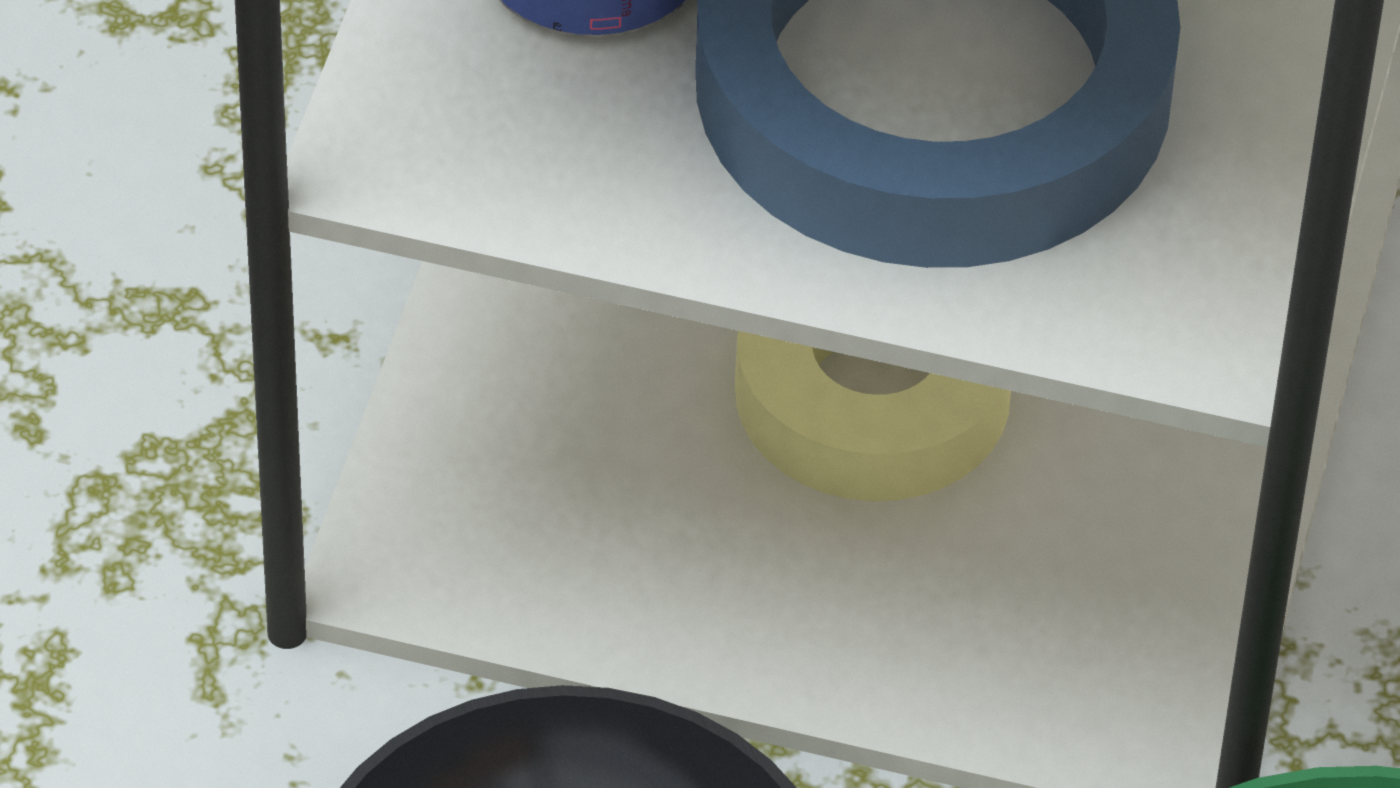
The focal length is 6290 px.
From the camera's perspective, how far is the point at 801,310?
1398mm

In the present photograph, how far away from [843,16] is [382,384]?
0.622 feet

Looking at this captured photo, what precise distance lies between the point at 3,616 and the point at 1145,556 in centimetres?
28.1

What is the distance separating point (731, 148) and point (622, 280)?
0.04 metres

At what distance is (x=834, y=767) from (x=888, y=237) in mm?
172

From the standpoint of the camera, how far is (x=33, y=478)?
1.57 meters

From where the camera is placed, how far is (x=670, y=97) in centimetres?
143.7

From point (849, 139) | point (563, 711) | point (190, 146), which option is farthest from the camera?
point (190, 146)

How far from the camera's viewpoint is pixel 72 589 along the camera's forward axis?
5.074 ft

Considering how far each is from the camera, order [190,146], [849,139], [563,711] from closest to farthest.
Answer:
[849,139] < [563,711] < [190,146]

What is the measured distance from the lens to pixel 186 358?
62.70 inches

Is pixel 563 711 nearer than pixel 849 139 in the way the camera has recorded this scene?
No

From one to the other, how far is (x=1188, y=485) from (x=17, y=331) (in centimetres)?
29.9

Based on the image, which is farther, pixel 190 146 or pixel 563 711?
pixel 190 146

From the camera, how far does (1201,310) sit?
140.1 cm

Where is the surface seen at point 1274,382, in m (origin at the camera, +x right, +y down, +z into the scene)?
(0.127, -0.003, 1.389)

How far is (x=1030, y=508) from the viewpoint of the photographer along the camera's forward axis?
1560 mm

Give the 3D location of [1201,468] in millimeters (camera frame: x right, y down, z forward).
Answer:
(125, 19, 1569)

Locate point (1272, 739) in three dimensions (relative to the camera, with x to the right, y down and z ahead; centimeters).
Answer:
(13.9, 8.4, 152.7)

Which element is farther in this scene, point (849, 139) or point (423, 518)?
point (423, 518)

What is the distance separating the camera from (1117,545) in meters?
1.55

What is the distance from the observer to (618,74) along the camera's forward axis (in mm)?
1441

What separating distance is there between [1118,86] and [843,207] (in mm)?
69
